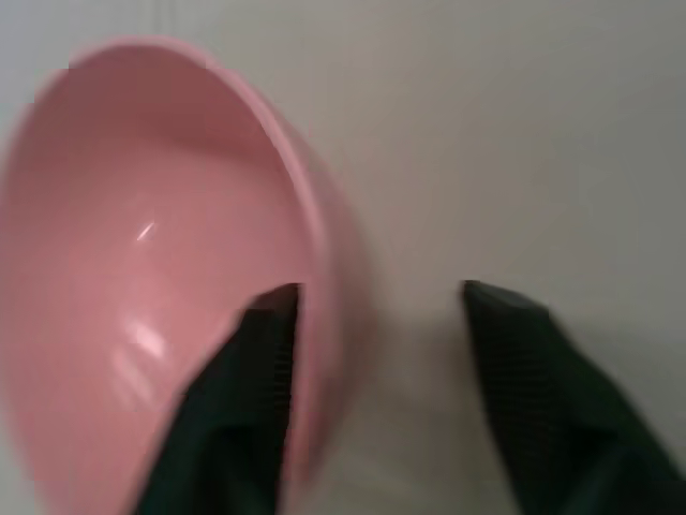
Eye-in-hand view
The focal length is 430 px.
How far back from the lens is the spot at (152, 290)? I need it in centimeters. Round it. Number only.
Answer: 16
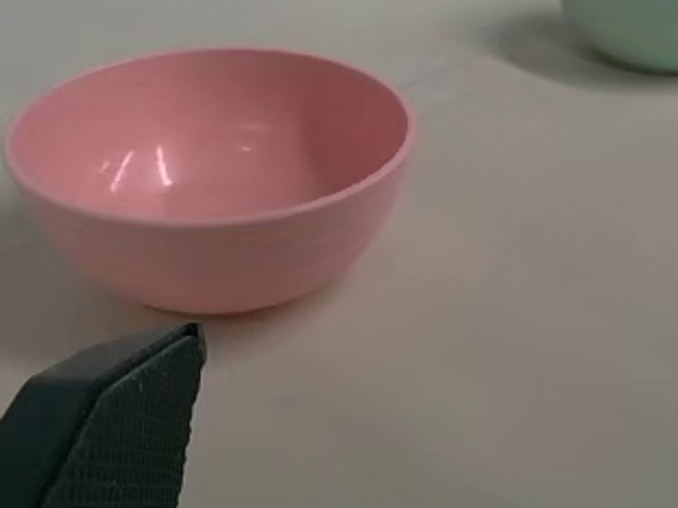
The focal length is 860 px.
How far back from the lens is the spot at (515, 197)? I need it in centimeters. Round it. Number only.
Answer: 35
